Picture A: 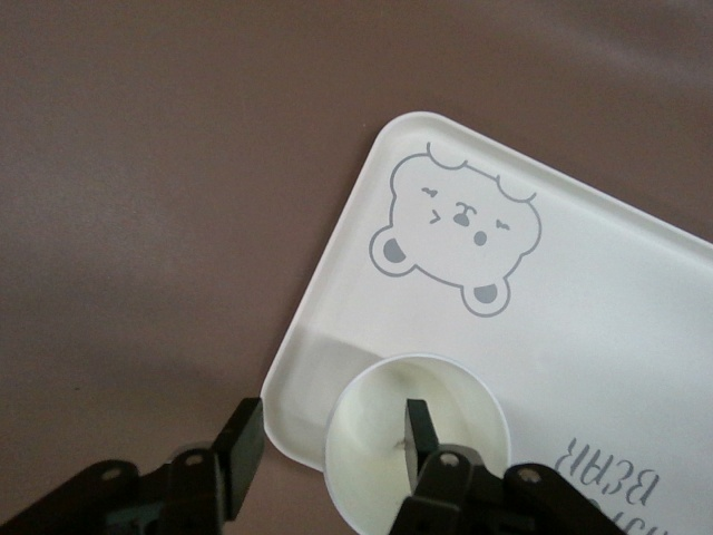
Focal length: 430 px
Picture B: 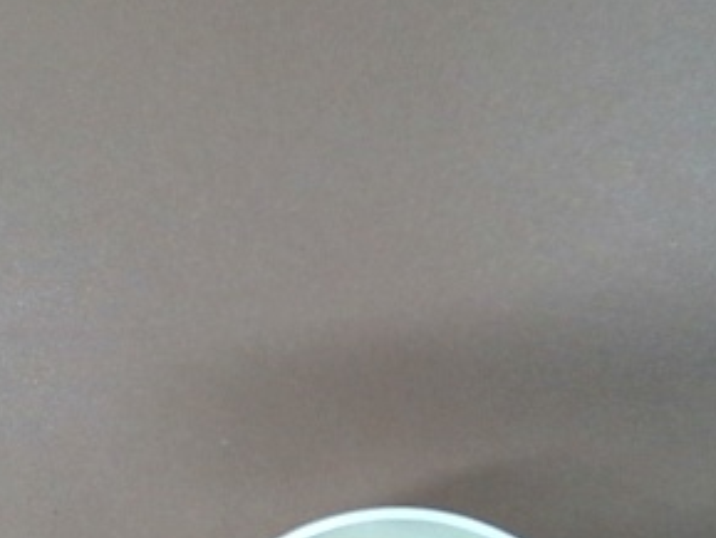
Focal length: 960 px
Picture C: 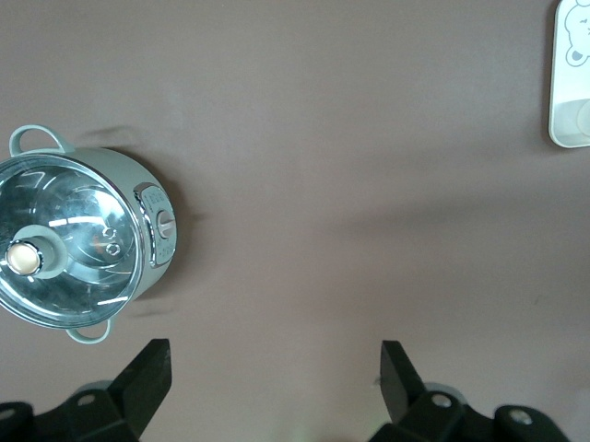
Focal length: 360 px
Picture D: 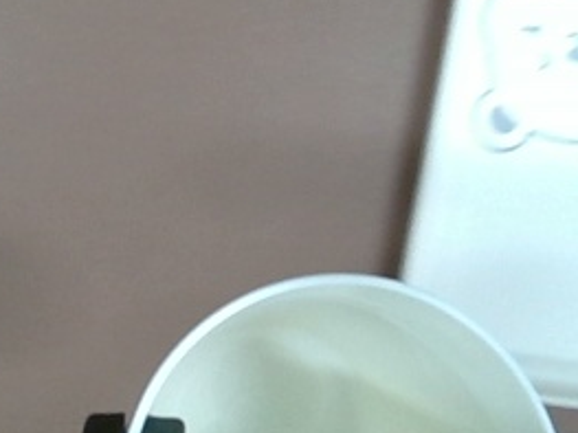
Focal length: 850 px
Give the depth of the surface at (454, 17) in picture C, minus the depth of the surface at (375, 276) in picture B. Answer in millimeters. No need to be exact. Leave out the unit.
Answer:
287
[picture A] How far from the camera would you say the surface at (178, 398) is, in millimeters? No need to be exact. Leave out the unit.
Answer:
244
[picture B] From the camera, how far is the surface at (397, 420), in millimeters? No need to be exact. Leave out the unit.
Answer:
225
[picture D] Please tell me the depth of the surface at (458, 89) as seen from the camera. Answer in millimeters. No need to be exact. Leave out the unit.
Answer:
414
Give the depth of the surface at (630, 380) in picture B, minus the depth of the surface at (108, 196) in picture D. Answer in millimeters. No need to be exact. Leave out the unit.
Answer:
-153
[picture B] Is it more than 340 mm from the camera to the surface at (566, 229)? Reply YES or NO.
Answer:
NO
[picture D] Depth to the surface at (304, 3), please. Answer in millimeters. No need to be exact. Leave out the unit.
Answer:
395
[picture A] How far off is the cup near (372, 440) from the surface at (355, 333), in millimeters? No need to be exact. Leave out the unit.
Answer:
60
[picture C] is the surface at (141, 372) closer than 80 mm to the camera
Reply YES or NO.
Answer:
NO
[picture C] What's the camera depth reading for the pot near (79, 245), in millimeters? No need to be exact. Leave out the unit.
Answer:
530
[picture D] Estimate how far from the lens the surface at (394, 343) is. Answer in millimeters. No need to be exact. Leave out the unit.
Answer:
208
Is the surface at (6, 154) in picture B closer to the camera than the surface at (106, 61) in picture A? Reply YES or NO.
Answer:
YES
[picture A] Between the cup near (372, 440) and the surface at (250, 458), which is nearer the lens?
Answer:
surface at (250, 458)
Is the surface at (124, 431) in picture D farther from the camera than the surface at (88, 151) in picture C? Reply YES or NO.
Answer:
NO
